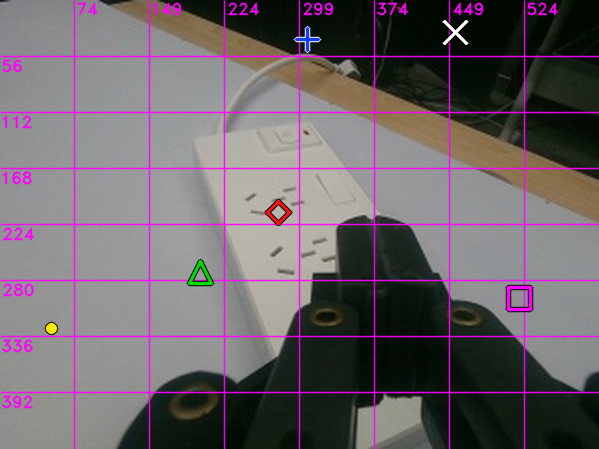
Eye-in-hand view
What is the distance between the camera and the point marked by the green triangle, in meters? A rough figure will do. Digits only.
0.22
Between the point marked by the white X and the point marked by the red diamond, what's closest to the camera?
point marked by the red diamond
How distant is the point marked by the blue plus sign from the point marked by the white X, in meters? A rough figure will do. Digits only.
0.69
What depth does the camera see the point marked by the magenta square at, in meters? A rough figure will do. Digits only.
0.22
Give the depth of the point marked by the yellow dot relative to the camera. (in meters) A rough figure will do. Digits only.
0.19
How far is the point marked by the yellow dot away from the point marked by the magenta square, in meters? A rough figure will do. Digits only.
0.24
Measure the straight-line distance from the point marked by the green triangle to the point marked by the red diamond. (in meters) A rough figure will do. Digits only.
0.05
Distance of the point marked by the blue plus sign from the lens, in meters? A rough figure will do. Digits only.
1.58
